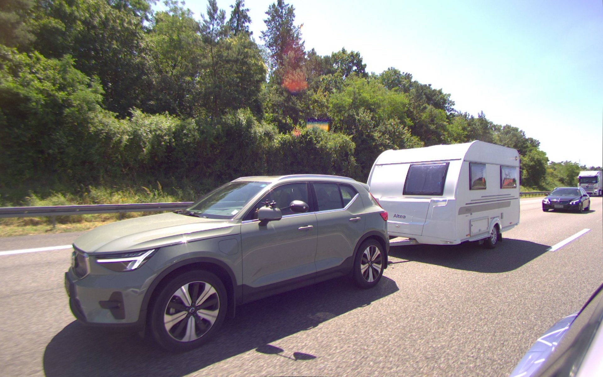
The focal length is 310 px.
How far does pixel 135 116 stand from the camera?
56.1 feet

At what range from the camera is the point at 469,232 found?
6.42m

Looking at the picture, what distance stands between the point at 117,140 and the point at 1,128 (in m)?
4.25

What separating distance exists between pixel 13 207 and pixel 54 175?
3.03 m

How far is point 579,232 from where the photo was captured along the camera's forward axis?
32.2 feet

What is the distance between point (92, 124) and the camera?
14826 mm

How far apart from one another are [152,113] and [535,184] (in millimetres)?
70164

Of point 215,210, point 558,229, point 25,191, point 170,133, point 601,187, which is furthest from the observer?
point 601,187

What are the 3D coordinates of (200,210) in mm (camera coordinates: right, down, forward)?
(-1334, 344, 4269)

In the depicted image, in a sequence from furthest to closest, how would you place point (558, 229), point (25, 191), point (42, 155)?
point (42, 155), point (25, 191), point (558, 229)

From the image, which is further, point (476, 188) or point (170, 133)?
point (170, 133)

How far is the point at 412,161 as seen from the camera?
7.55 metres

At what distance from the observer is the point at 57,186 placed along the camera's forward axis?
1323 centimetres

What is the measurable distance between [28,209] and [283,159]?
1507 cm

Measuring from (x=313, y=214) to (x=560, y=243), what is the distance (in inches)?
309

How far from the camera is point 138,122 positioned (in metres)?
16.4

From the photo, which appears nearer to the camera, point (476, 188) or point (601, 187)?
point (476, 188)

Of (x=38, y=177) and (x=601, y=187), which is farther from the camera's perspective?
(x=601, y=187)

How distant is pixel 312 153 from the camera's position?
24.0m

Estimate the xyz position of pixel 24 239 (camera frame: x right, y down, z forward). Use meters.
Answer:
(-7.42, 1.43, 8.48)

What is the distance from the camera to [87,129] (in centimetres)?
1469

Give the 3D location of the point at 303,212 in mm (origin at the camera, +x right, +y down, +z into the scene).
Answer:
(73, 307, 3637)

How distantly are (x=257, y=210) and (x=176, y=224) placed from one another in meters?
0.92
